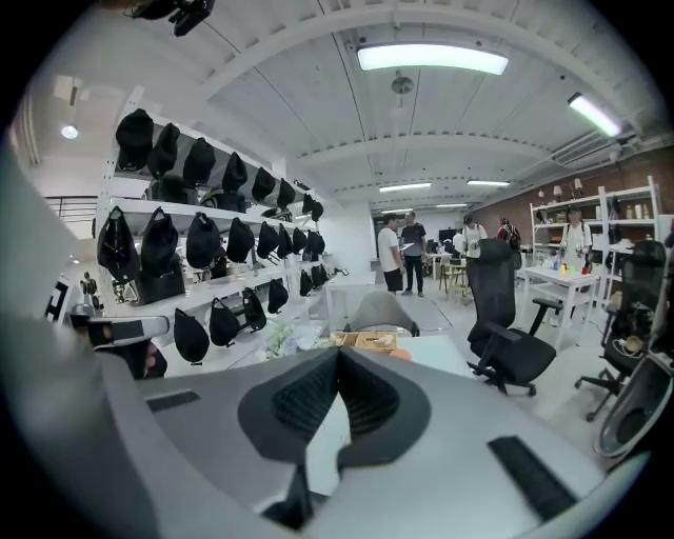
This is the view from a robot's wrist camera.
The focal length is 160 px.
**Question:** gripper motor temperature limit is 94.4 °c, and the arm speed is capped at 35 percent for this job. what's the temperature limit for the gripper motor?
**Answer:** the gripper motor's temperature limit is 94.4 °c.

**Question:** Which has more distance from the camera: the spot at (270, 211) or the spot at (430, 224)?
**Answer:** The spot at (430, 224).

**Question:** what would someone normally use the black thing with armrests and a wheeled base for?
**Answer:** sitting at a desk

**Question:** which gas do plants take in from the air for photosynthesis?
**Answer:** carbon dioxide

**Question:** What distance is the table seen at (448, 355) from the camera at in feet? Round it.
**Answer:** 2 ft.

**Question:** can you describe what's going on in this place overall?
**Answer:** it's a bright, white workshop or office space seen through a fisheye lens, with a gripper in the foreground. rows of black bag-like items hang from white shelves on the left, and there are chairs and tables on the right. a few people are standing around in the background.

**Question:** What's the straight distance from the spot at (443, 214) over to the table seen at (448, 355) in feet? Round it.
**Answer:** 20 ft.

**Question:** Is it the case that the spot at (382, 243) lies farther from the camera than the spot at (466, 202)?
**Answer:** Nope.

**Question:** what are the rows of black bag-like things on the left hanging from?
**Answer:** white shelves

